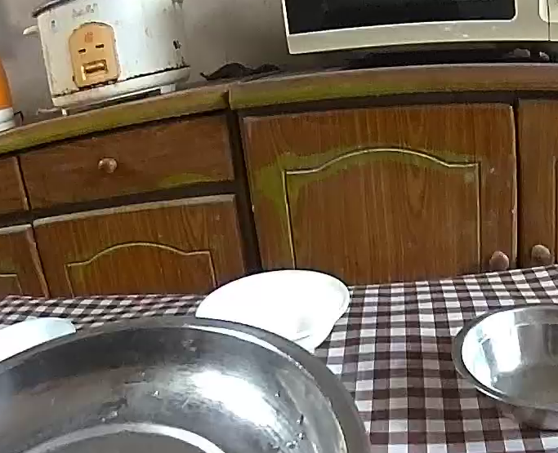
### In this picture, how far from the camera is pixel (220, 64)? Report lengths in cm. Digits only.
130.9

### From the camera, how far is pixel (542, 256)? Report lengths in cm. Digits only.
78.3

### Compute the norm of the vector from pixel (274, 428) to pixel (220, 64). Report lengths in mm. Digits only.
1217

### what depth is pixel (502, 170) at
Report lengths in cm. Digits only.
77.6

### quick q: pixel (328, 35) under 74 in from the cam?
yes

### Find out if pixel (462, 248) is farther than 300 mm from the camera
yes

